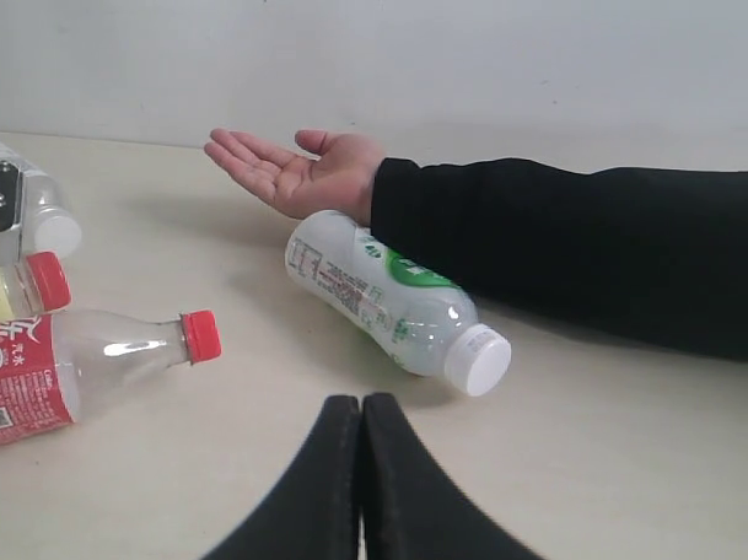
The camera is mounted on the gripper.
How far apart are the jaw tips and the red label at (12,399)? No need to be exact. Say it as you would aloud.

Twenty-seven centimetres

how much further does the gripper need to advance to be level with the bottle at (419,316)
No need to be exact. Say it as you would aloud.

Twenty-two centimetres

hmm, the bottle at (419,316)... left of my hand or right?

Right

